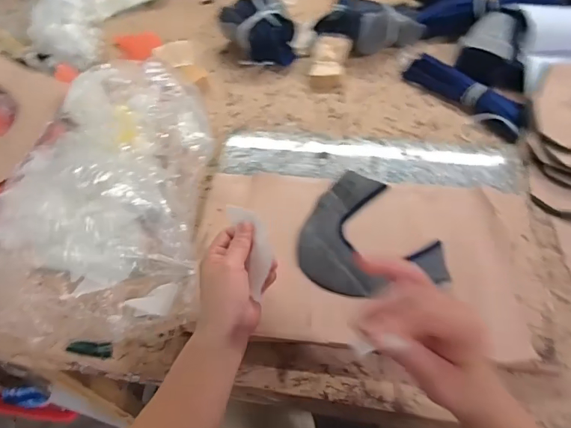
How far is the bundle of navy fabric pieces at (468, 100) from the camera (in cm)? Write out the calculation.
Endpoints: (411, 61), (524, 128)
Actual size ≈ 19.3 cm
Size in pixels = √((524 − 411)² + (128 − 61)²) = 131 px
Focal length ≈ 440 px
Depth = focal length × actual size / size in pixels = 440 × 19.3 / 131 = 64.8 cm
